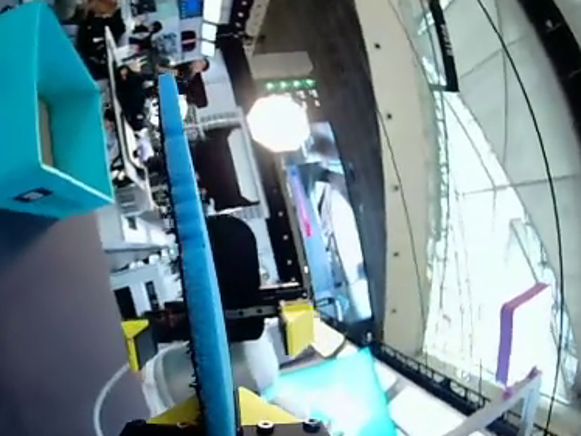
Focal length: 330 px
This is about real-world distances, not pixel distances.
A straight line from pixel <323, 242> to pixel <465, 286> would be 3.1 m long.
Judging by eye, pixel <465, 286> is 4.9 m from the camera.
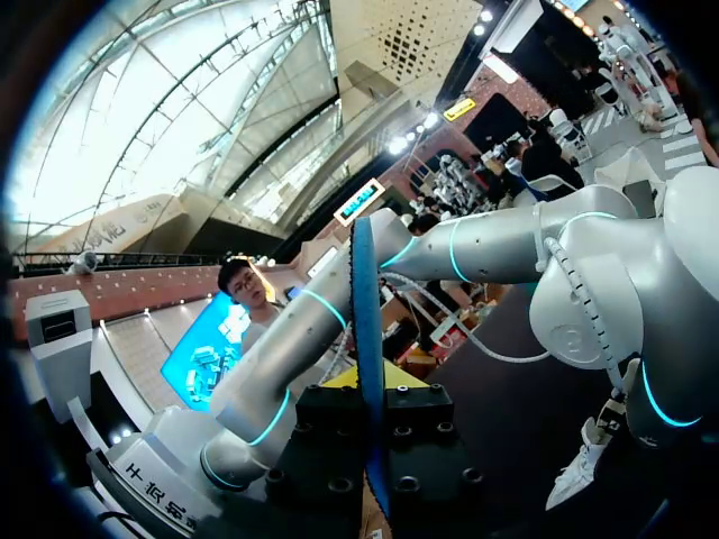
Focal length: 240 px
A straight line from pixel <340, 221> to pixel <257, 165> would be 3.1 m long.
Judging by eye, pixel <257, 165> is 4.8 m from the camera.
